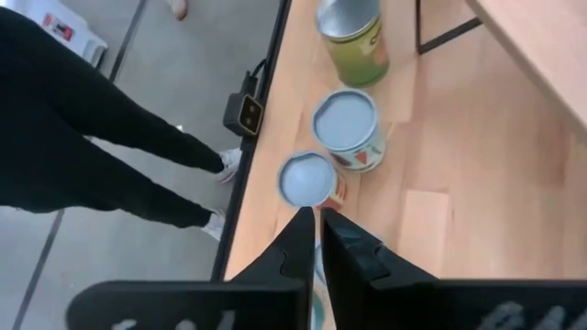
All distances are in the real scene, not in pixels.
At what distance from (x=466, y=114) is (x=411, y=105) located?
5.8cm

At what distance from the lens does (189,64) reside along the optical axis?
1756 mm

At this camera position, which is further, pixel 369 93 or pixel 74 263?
pixel 74 263

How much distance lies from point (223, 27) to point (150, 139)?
107.8 centimetres

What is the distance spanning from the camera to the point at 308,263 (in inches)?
2.54

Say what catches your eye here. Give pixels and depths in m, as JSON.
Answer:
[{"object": "blue-grey-topped cans", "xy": [307, 179], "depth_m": 0.309}]

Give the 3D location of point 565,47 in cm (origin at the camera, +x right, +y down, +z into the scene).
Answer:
(15.8, -6.9, 16.8)

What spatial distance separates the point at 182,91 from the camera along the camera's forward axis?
1.705 meters

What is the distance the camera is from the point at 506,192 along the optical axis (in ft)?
0.933

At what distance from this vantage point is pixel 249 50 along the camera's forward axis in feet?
5.246

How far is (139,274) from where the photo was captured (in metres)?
1.402

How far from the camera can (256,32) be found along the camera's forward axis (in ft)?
5.304

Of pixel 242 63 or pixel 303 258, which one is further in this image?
pixel 242 63

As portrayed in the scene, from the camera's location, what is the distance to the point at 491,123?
308 mm

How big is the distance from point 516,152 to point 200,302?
0.349 metres

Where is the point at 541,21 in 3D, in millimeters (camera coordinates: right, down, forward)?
(152, -88, 177)

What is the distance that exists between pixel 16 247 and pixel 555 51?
8.414 ft
